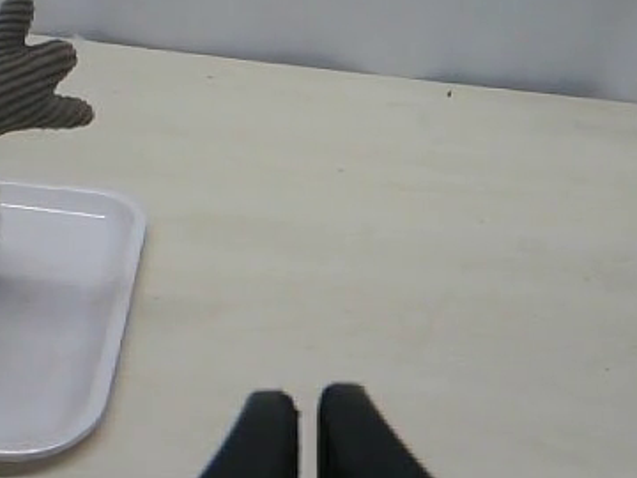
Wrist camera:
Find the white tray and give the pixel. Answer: x=53, y=379
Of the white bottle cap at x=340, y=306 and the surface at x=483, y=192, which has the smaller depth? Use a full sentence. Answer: I don't see a white bottle cap.
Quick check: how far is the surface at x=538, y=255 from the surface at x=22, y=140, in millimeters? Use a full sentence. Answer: The surface at x=538, y=255 and the surface at x=22, y=140 are 325 mm apart.
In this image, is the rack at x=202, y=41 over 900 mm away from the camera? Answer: I can't tell, because I don't see any rack.
